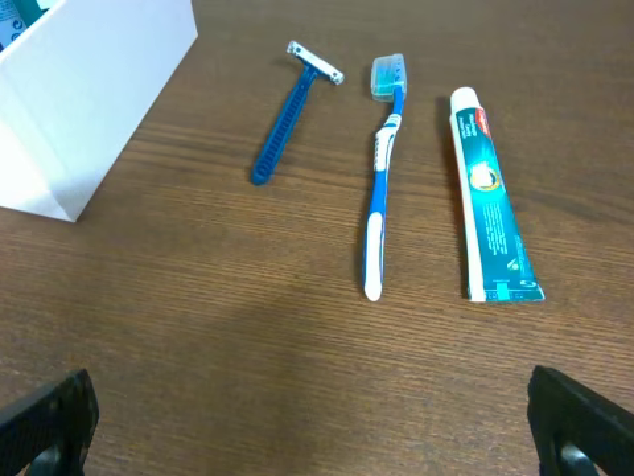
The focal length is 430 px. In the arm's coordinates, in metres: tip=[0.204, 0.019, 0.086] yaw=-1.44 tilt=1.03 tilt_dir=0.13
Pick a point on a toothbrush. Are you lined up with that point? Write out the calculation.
Toothbrush: at (390, 68)
Where the gripper would land, going straight down: (300, 456)
Error right in the picture: about 0.060 m
Error up in the picture: about 0.242 m
Picture right, in the arm's axes = (cos(yaw), sin(yaw)) = (cos(-1.44), sin(-1.44)) = (0.130, -0.991)
Picture up, in the arm's axes = (-sin(yaw), cos(yaw)) = (0.991, 0.130)
Move = error right * picture right + error up * picture up = 0.060 * (0.130, -0.991) + 0.242 * (0.991, 0.130) = (0.248, -0.028) m
New position = tip + move = (0.204, 0.019) + (0.248, -0.028) = (0.452, -0.009) m
Distance to move = sqrt(0.248^2 + (-0.028)^2) = 0.250 m
Lined up (within 0.02 m)? 0.250 >= 0.02, so no
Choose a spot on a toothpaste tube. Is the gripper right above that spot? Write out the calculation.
Toothpaste tube: at (501, 277)
Where the gripper would land, going straight down: (300, 456)
Error right in the picture: about 0.098 m
Error up in the picture: about 0.079 m
Picture right, in the arm's axes = (cos(yaw), sin(yaw)) = (cos(-1.44), sin(-1.44)) = (0.130, -0.991)
Picture up, in the arm's axes = (-sin(yaw), cos(yaw)) = (0.991, 0.130)
Move = error right * picture right + error up * picture up = 0.098 * (0.130, -0.991) + 0.079 * (0.991, 0.130) = (0.091, -0.087) m
New position = tip + move = (0.204, 0.019) + (0.091, -0.087) = (0.295, -0.068) m
Distance to move = sqrt(0.091^2 + (-0.087)^2) = 0.126 m
Lined up (within 0.02 m)? 0.126 >= 0.02, so no
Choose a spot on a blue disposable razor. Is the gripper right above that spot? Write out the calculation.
Blue disposable razor: at (316, 66)
Where the gripper would land, going straight down: (300, 456)
Error right in the picture: about 0.008 m
Error up in the picture: about 0.241 m
Picture right, in the arm's axes = (cos(yaw), sin(yaw)) = (cos(-1.44), sin(-1.44)) = (0.130, -0.991)
Picture up, in the arm's axes = (-sin(yaw), cos(yaw)) = (0.991, 0.130)
Move = error right * picture right + error up * picture up = 0.008 * (0.130, -0.991) + 0.241 * (0.991, 0.130) = (0.240, 0.023) m
New position = tip + move = (0.204, 0.019) + (0.240, 0.023) = (0.444, 0.042) m
Distance to move = sqrt(0.240^2 + 0.023^2) = 0.241 m
Lined up (within 0.02 m)? 0.241 >= 0.02, so no
